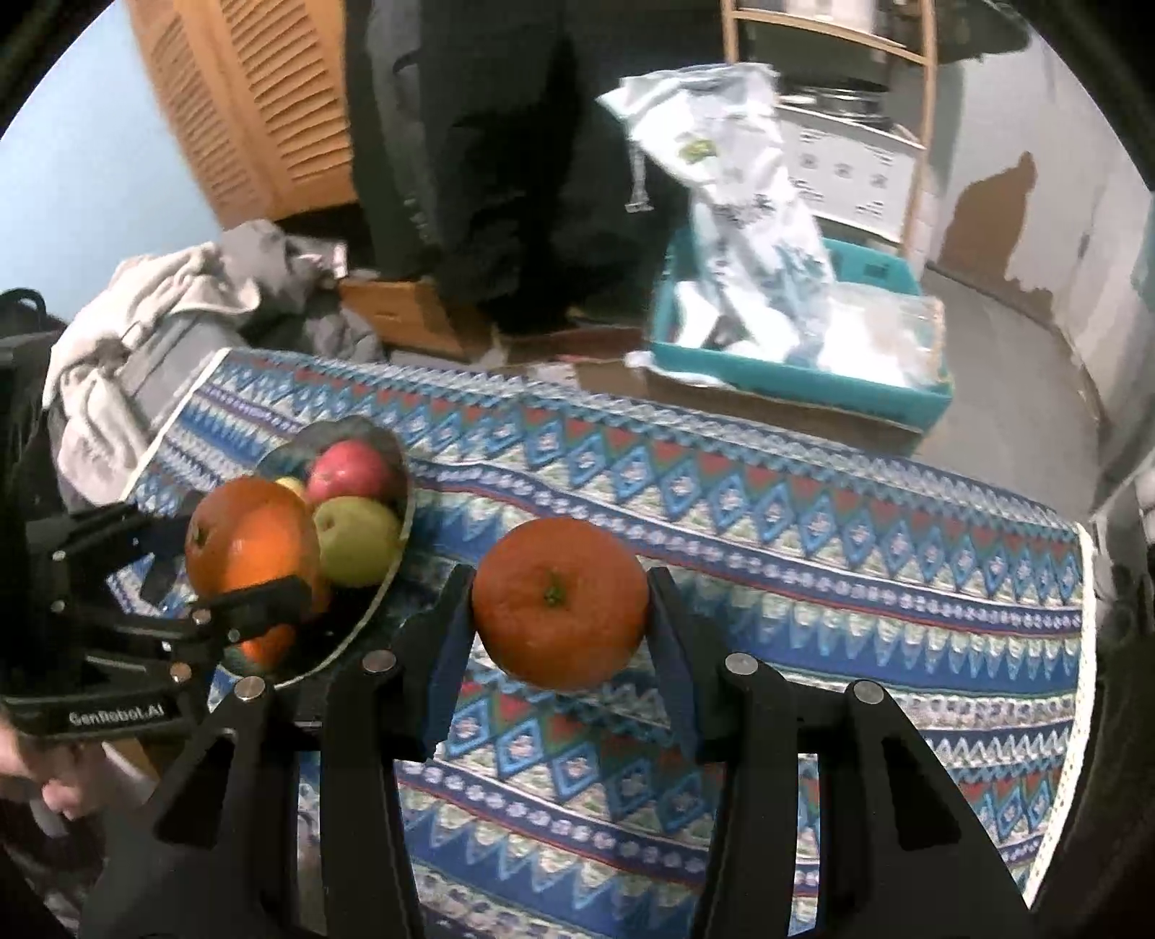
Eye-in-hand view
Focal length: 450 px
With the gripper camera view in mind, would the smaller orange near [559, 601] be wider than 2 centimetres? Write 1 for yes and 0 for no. 1
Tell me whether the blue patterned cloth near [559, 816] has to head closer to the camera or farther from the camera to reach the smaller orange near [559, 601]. closer
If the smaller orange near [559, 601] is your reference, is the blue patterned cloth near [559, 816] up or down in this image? down
